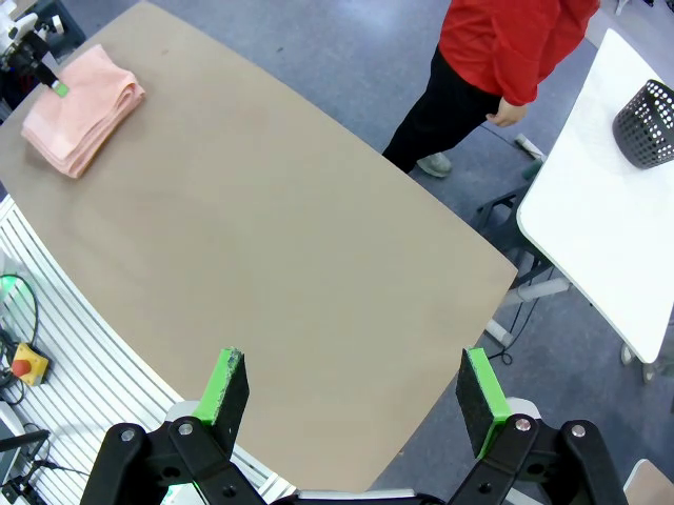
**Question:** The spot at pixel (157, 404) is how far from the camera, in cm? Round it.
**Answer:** 72

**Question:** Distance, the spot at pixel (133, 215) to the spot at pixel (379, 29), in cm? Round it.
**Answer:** 192

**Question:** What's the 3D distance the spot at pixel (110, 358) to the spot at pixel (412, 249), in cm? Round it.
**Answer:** 69

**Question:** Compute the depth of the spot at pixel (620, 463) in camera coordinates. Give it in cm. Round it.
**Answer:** 160

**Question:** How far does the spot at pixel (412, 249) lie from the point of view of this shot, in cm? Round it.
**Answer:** 72

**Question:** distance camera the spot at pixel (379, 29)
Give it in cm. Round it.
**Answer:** 196

